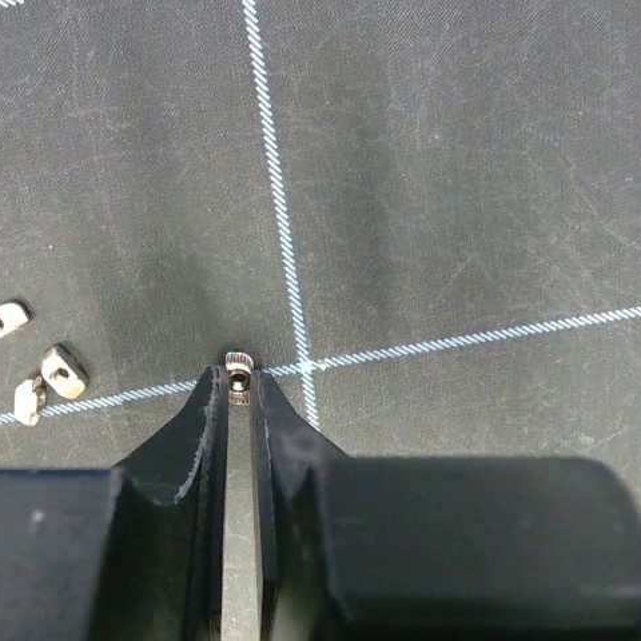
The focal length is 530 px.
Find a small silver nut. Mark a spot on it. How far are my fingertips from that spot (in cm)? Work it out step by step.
Where the fingertips would meet: at (239, 387), depth ≈ 14.9 cm
Small silver nut: at (64, 374), depth ≈ 15.1 cm
Forward = object depth − fingertip depth = 15.1 − 14.9 = 0.2 cm
Right of the fingertips ≈ -5.1 cm
Down from the fingertips ≈ -0.3 cm
Total distance = √(forward² + right² + down²) = √(0.2² + (-5.1)² + (-0.3)²) = 5.1 cm
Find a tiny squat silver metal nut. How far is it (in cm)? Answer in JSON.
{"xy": [7, 317], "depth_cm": 14.7}
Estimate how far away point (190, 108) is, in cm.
13.6
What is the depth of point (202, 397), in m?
0.120
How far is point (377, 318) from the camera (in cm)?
14.9
